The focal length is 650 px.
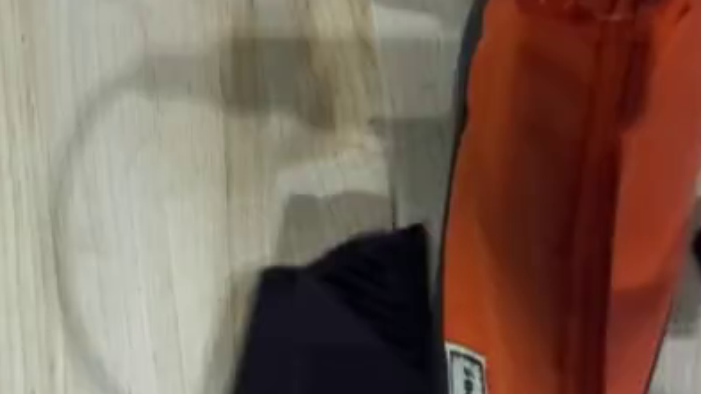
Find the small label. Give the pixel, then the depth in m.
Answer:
(470, 385), 0.211 m

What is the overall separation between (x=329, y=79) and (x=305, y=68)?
1.0 cm

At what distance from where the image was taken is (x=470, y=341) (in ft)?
0.686

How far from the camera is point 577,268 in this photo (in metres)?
0.181

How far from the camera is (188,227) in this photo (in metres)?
0.272

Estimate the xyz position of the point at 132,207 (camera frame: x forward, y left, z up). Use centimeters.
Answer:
(27.4, 8.7, -0.4)

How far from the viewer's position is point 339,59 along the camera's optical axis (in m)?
0.263

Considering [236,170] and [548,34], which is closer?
[548,34]

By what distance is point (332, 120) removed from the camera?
26.5 cm

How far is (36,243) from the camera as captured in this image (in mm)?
278

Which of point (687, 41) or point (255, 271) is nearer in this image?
point (687, 41)

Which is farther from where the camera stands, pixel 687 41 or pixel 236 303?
pixel 236 303

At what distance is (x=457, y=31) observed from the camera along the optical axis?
25.9cm

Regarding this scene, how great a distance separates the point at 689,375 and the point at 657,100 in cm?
14.0

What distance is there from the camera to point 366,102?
0.865ft

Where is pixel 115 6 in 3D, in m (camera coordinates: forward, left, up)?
(0.269, 0.093, 0.076)

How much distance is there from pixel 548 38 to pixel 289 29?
117 mm

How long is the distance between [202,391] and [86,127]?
117 mm
